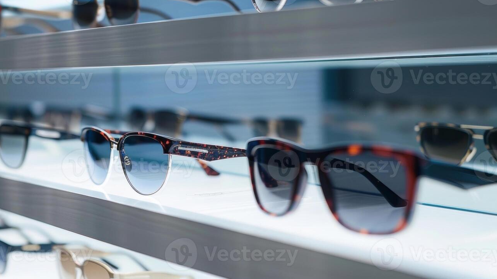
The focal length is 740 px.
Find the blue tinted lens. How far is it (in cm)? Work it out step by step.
Position in the image: (144, 163)
Edges: (135, 135), (153, 192)
Size in the image = √((153 − 135)² + (192 − 135)²) = 60 px
Actual size ≈ 5.1 cm
Distance = focal length × actual size ÷ size in the image = 740 × 5.1 ÷ 60 = 62.9 cm
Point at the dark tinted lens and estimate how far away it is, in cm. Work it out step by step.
Position in the image: (367, 191)
Edges: (326, 157), (404, 221)
Size in the image = √((404 − 326)² + (221 − 157)²) = 101 px
Actual size ≈ 6.6 cm
Distance = focal length × actual size ÷ size in the image = 740 × 6.6 ÷ 101 = 48.4 cm
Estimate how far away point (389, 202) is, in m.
0.478
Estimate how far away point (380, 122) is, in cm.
76.6
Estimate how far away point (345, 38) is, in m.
0.458
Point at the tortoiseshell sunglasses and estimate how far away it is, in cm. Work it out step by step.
Position in the image: (144, 157)
Edges: (86, 154), (245, 155)
Size in the image = √((245 − 86)² + (155 − 154)²) = 159 px
Actual size ≈ 13.6 cm
Distance = focal length × actual size ÷ size in the image = 740 × 13.6 ÷ 159 = 63.3 cm
